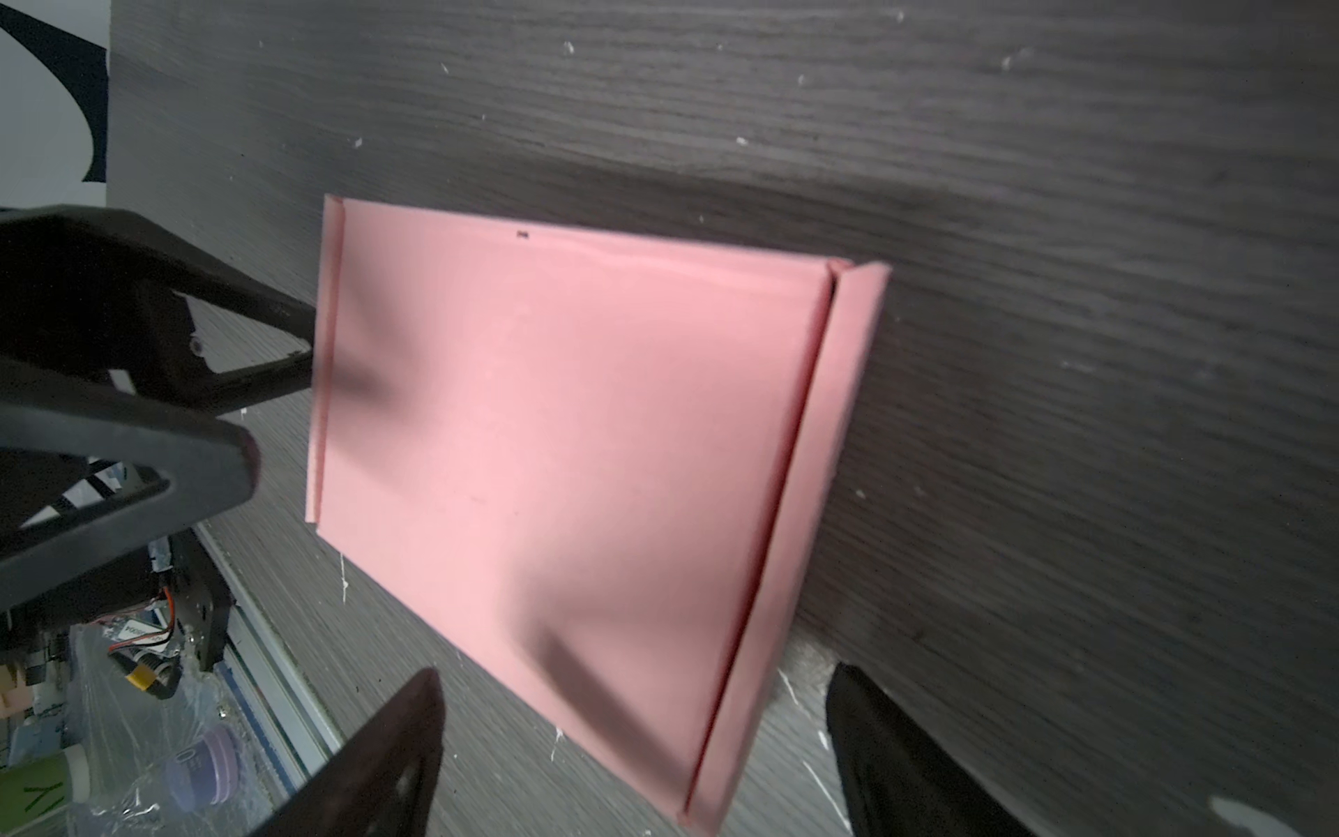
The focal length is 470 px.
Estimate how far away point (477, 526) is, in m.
0.116
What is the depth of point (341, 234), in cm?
14.0
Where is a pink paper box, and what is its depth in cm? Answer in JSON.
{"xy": [583, 399], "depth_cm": 9.8}
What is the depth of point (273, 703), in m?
0.280
